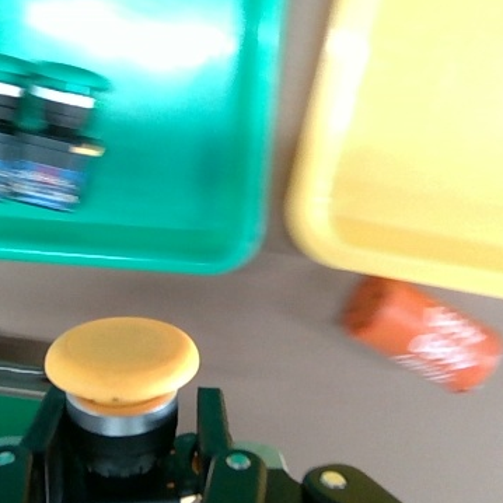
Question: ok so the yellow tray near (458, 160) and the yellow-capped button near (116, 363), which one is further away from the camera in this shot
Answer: the yellow tray

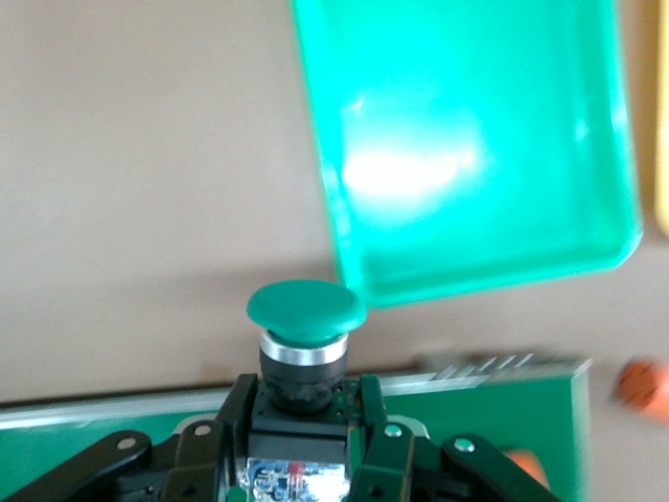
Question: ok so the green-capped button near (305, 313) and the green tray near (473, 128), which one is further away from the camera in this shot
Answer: the green tray

